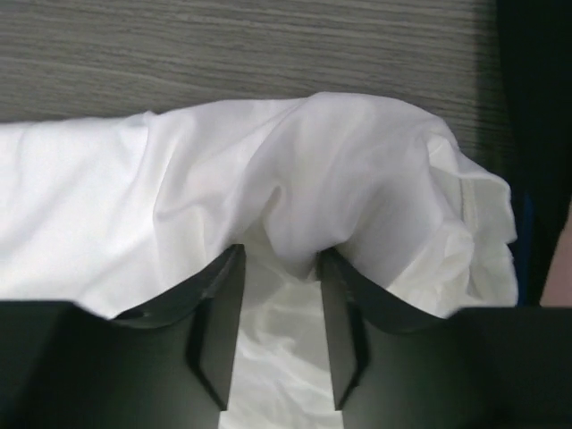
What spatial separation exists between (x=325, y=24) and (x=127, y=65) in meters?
0.101

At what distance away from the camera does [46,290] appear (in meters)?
0.165

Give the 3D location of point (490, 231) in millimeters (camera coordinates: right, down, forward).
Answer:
(81, 7, 139)

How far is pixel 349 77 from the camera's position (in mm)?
160

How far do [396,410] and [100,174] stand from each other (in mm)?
155

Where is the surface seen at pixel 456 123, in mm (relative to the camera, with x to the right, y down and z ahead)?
(75, -40, 155)

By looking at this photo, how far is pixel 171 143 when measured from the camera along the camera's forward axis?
14.9cm

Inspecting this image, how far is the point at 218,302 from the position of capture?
0.302 ft

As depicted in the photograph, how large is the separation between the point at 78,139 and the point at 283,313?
0.124 meters

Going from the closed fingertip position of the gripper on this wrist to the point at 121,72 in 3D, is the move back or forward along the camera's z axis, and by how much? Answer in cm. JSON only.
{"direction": "forward", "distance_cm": 2.7}

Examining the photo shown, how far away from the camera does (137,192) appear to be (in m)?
0.154

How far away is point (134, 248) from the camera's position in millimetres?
157

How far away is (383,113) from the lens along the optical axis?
0.435 feet

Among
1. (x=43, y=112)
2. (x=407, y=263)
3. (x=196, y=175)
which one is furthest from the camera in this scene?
(x=43, y=112)

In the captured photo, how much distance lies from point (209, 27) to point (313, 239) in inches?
4.57

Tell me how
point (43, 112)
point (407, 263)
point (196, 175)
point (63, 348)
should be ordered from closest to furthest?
point (63, 348), point (407, 263), point (196, 175), point (43, 112)

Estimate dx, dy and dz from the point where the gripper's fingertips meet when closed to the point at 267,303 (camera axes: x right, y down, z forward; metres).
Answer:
(-0.006, 0.022, 0.009)

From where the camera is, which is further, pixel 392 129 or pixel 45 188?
pixel 45 188

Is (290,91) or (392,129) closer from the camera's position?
(392,129)

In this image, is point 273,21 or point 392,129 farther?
point 273,21

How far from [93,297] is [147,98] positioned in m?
0.099

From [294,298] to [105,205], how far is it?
97 mm

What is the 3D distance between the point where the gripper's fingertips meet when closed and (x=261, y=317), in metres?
0.032

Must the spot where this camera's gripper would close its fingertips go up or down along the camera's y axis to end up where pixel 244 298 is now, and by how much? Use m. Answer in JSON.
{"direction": "down", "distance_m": 0.019}

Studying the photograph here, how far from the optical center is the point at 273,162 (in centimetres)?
13.3

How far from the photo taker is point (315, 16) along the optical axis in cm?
16.1

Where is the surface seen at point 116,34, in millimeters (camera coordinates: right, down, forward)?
(-87, -91, 176)
